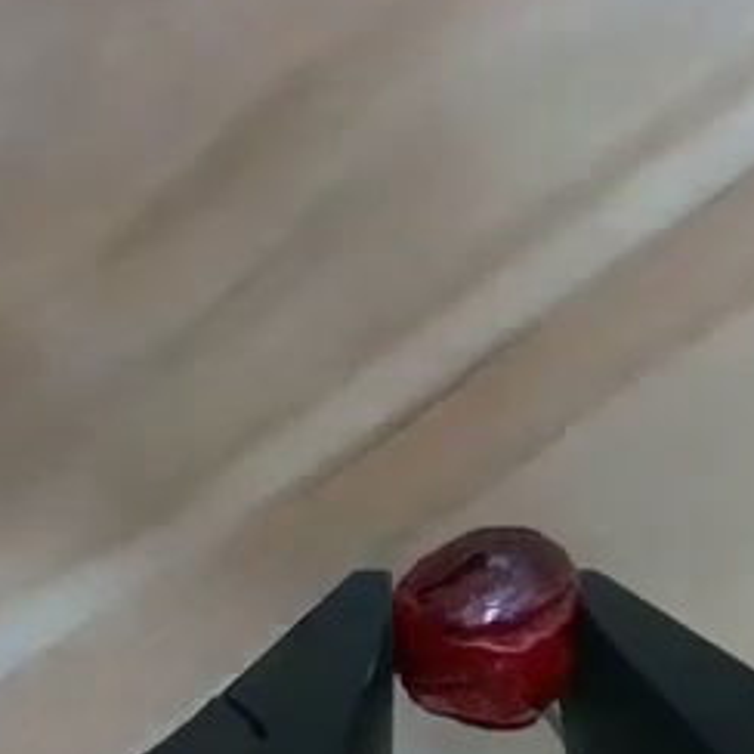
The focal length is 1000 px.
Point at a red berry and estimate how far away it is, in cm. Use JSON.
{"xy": [483, 628], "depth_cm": 9.5}
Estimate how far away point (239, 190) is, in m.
0.10
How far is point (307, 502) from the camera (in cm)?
11.3
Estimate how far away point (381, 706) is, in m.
0.09
